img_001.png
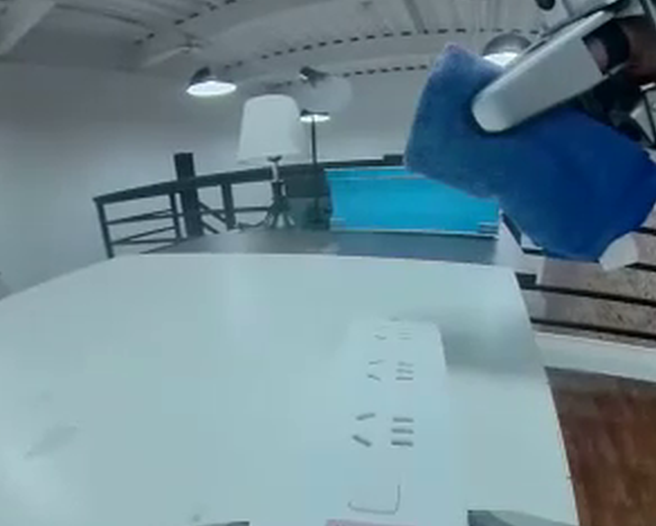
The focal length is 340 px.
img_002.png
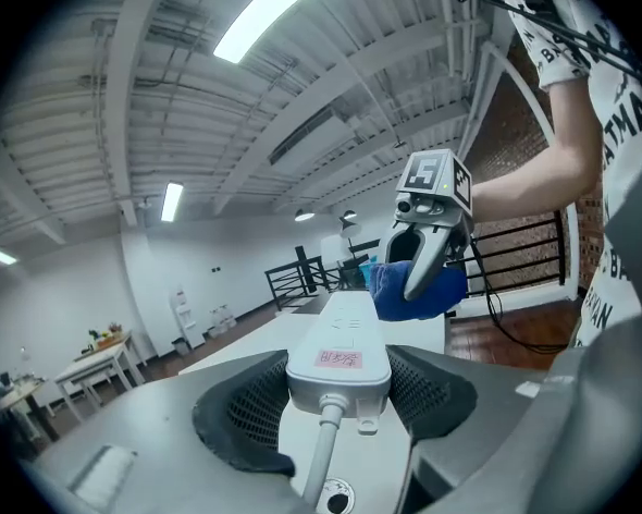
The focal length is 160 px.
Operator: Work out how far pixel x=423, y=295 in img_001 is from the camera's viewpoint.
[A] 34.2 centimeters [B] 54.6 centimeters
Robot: [A]
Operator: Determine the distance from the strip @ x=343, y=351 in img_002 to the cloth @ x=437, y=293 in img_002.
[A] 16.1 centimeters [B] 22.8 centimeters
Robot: [A]
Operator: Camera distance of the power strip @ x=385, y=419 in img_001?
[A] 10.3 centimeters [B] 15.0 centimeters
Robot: [A]
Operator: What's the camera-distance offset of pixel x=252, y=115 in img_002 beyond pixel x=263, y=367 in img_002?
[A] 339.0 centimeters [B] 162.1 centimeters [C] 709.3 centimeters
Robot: [B]
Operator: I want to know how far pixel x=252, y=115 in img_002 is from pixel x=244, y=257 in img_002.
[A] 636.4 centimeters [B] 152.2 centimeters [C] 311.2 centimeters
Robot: [C]
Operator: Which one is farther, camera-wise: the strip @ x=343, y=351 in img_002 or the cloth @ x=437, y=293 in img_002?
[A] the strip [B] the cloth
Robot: [B]
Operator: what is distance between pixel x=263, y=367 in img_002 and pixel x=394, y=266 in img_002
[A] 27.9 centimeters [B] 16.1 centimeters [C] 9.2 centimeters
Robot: [B]
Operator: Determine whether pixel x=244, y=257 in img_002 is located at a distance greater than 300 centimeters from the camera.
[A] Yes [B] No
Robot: [A]
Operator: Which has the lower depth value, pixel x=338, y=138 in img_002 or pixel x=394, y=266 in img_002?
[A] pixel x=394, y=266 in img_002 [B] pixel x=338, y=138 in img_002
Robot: [A]
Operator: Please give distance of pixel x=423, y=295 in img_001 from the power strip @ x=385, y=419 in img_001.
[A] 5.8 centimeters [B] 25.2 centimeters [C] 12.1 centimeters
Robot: [B]
